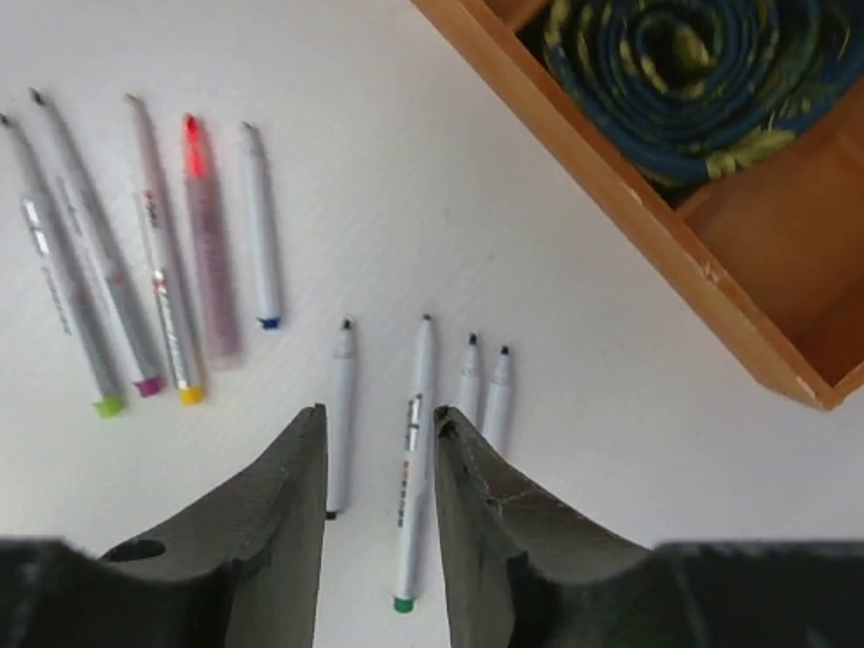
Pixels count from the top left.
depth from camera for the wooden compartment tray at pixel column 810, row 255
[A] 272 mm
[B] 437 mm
A
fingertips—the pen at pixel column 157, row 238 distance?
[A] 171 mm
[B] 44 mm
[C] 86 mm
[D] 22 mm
A
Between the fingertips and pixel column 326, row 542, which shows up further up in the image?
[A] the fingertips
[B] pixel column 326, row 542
A
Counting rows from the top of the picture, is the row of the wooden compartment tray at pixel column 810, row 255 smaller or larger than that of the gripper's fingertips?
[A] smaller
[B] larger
A
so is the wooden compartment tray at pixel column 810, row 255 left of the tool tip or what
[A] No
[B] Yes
A
